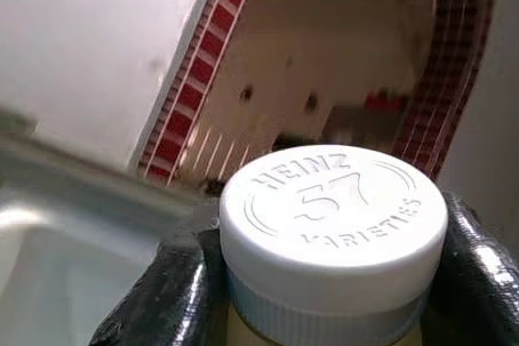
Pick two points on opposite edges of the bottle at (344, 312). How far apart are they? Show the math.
Physical span ≈ 3.0 cm
Endpoints: (231, 312), (420, 312)
Apparent span = 420 - 231 = 189 px
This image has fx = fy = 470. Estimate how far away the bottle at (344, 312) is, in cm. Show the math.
Depth = focal length * physical span / apparent span = 470 * 3.0 / 189 = 7.5 cm
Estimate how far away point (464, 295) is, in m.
0.066
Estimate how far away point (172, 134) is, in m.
0.805
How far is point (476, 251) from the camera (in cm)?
6.9
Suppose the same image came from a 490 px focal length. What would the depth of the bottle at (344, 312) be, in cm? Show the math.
Depth = focal length * physical span / apparent span = 490 * 3.0 / 189 = 7.8 cm
